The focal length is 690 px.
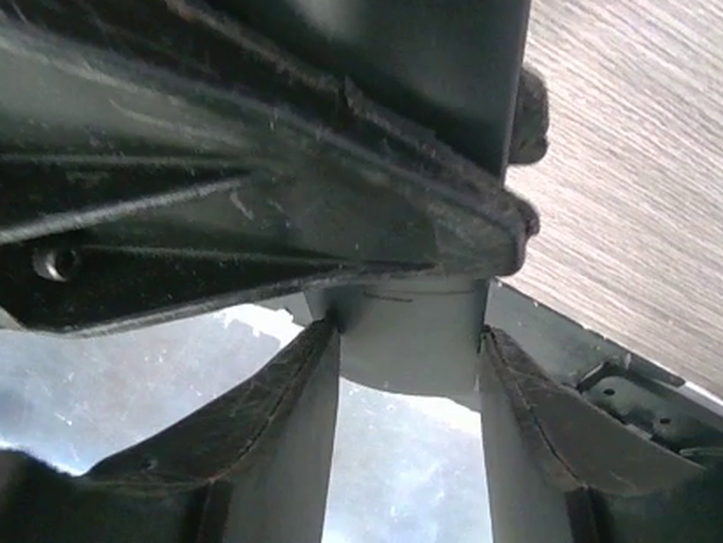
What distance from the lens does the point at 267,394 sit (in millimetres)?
99

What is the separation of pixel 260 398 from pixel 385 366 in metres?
0.056

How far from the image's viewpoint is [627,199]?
0.291 metres

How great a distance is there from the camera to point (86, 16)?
0.072 meters

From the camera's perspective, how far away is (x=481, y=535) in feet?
1.816

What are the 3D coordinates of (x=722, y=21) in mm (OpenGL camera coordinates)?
(126, 87, -226)

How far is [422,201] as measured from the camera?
8.9cm

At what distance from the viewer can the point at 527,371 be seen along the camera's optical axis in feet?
0.352

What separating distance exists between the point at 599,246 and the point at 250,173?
25.6cm

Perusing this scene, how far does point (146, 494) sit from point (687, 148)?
10.62 inches

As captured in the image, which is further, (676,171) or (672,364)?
(672,364)

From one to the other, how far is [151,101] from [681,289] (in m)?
0.300

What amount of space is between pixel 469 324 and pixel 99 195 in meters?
0.073

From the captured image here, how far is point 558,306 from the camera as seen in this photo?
34.9cm

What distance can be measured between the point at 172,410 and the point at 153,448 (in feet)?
1.551

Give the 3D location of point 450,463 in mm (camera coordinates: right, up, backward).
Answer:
(63, -135, -487)

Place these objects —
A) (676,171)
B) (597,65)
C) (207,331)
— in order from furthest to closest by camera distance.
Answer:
1. (207,331)
2. (676,171)
3. (597,65)

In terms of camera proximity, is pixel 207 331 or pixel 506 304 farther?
pixel 207 331

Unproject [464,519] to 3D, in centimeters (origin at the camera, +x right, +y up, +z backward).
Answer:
(8.2, -19.5, -54.2)

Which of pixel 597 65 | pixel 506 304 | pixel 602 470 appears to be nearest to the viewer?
pixel 602 470

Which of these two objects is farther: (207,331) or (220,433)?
(207,331)

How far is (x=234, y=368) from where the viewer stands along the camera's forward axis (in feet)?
1.531

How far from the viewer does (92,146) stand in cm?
9.3
